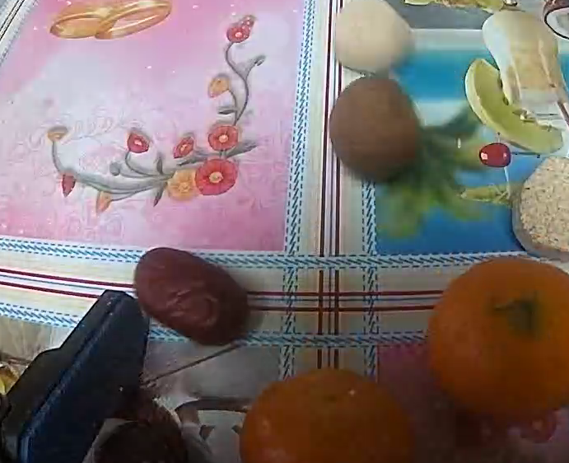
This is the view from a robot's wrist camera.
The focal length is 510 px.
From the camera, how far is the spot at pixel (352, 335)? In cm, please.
It's roughly 11.5 cm from the lens.

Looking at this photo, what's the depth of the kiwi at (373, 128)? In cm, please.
Somewhere near 11.9 cm.

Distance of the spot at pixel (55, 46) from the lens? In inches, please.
Somewhere near 6.9 in.

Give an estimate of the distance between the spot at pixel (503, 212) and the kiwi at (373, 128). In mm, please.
Somewhere around 42 mm.

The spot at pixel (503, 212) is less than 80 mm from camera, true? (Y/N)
N

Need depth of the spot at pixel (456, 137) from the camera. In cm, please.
Looks like 13.6 cm.

